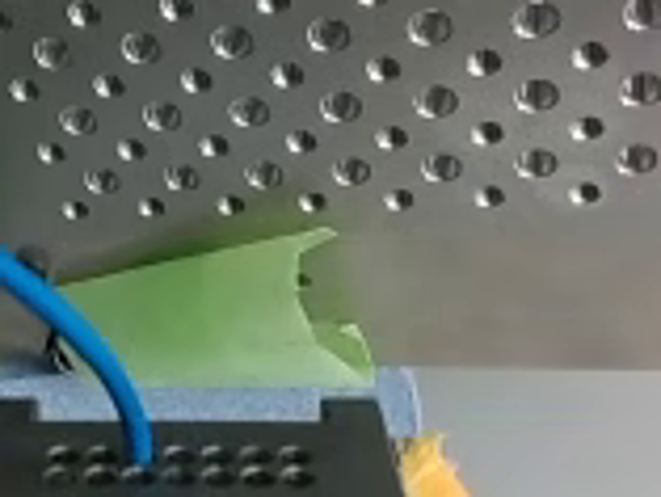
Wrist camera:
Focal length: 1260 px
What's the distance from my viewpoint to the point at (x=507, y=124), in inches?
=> 11.0 in
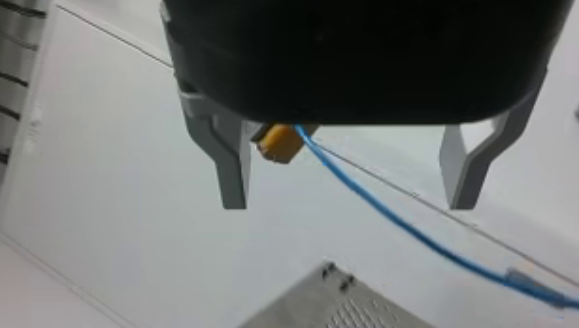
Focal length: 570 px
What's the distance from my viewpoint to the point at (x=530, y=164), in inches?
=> 50.8 in
